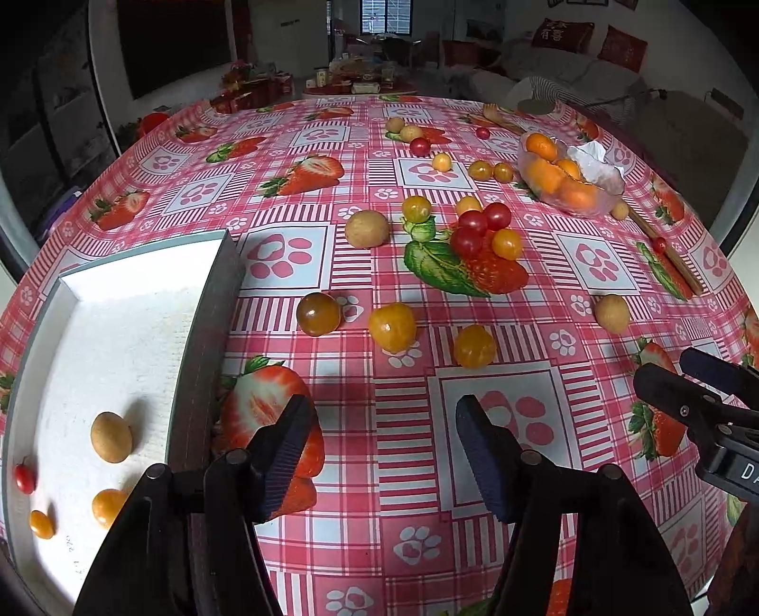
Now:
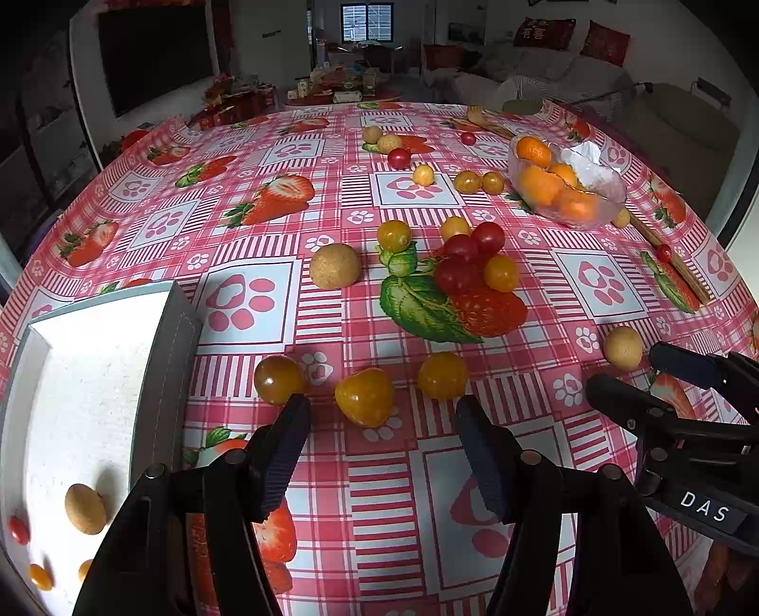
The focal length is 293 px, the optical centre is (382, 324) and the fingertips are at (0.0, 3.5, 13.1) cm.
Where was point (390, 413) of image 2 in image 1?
[412, 345]
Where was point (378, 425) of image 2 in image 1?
[401, 354]
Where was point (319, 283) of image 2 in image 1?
[352, 242]
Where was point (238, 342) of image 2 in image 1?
[278, 287]
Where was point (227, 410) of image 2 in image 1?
[267, 342]
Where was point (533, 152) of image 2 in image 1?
[540, 147]
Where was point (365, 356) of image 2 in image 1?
[391, 300]
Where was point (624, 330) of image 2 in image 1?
[613, 299]
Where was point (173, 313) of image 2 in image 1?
[224, 259]
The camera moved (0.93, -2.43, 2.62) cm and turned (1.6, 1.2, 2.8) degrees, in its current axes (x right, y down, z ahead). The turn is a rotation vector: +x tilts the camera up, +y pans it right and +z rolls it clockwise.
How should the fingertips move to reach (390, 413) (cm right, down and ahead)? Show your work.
Match in image 1: (412, 345)
Lens distortion: small
With the camera's turn undone = (412, 345) rotated by (-1.6, -1.2, -2.8) degrees = (407, 352)
Parallax in y = 352 − 413 = -61 px
Pixels from centre = 352 − 324 = 28 px
Depth = (focal length × move down − pixels from centre × move ahead) ÷ parallax = (293 × (-2.43) − 28 × 2.62) ÷ (-61) = (-711.99 − 73.36) ÷ (-61) = -785.35 ÷ (-61) = 12.9 cm
Right of the camera ≈ 0.3 cm
Down from the camera ≈ 4.1 cm
Offset = (right, down, depth) − fingertips = (0.3, 4.1, 12.9) − (0.0, 3.5, 13.1) = (0.3, 0.6, -0.2) cm
Would closing now pinch that exact spot? yes
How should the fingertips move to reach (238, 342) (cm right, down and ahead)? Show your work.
Match in image 1: (278, 287)
Lens distortion: too large to triangulate
Depth by eye ≈ 14.3 cm
Right of the camera ≈ -7.7 cm
Down from the camera ≈ 1.0 cm
Offset = (right, down, depth) − fingertips = (-7.7, 1.0, 14.3) − (0.0, 3.5, 13.1) = (-7.7, -2.5, 1.2) cm
Would closing now pinch that exact spot? no
